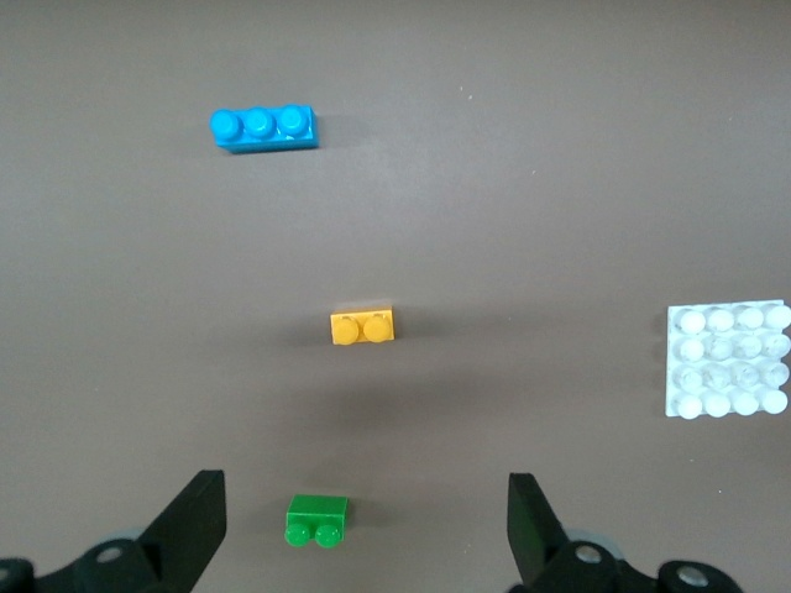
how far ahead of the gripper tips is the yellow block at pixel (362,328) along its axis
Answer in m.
0.324 m.

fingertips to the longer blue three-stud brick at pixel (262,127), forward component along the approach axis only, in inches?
11.8 in.

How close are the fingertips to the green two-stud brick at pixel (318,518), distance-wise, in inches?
15.7 in.

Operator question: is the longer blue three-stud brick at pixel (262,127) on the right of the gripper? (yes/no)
No.

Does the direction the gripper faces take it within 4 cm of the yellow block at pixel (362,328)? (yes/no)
Yes.

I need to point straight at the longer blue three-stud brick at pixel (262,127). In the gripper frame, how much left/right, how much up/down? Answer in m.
0.118 m to the left, 0.199 m up.

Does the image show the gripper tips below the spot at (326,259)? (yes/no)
Yes.

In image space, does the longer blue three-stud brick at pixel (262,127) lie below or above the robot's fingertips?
Above.

